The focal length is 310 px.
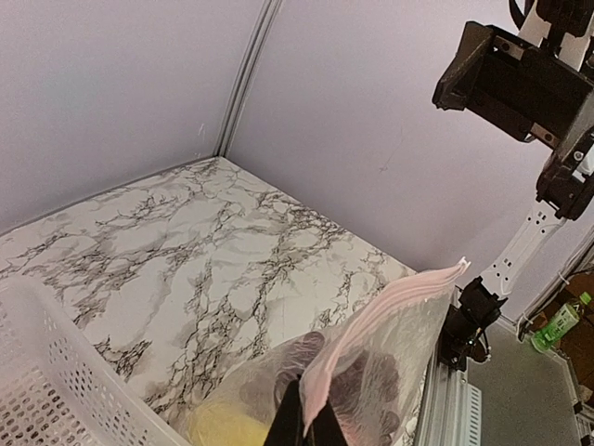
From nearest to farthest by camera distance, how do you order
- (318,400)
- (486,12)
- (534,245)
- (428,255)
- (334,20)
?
1. (318,400)
2. (534,245)
3. (486,12)
4. (334,20)
5. (428,255)

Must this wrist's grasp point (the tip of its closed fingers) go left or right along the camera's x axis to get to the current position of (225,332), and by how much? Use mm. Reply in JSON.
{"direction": "left", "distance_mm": 112}

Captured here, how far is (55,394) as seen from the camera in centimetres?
24.1

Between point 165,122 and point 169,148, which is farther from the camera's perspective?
point 169,148

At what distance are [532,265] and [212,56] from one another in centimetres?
96.7

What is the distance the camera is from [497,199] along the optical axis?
2.154 ft

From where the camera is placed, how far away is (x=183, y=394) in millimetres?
321

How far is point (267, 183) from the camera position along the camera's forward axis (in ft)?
2.799

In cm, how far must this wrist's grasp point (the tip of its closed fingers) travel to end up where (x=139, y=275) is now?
42.7

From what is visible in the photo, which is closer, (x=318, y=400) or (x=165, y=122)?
(x=318, y=400)

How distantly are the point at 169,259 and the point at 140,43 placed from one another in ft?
1.332

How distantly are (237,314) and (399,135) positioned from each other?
1.789 ft

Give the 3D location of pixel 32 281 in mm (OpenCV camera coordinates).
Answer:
(-284, 54, 241)

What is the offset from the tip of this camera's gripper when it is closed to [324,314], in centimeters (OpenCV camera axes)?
(3.6, 9.3, 43.3)

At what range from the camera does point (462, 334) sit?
1.811 ft

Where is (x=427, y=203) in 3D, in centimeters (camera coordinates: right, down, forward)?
(30.9, -6.3, 73.5)

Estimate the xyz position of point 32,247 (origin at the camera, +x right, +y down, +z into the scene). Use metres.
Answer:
(-0.434, 0.029, 0.373)

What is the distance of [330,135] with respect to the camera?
2.540ft

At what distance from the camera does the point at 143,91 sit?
0.537 meters

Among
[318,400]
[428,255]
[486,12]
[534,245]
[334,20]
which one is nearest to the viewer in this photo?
[318,400]

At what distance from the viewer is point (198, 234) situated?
569mm

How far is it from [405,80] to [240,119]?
1.539ft

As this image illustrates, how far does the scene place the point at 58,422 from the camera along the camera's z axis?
0.723ft

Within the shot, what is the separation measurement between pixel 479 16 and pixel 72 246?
93.6 cm

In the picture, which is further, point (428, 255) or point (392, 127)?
point (428, 255)

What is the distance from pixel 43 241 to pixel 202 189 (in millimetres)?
385

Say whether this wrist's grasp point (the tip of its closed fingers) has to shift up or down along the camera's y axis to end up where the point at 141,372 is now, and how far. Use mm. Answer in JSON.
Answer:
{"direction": "down", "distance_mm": 120}
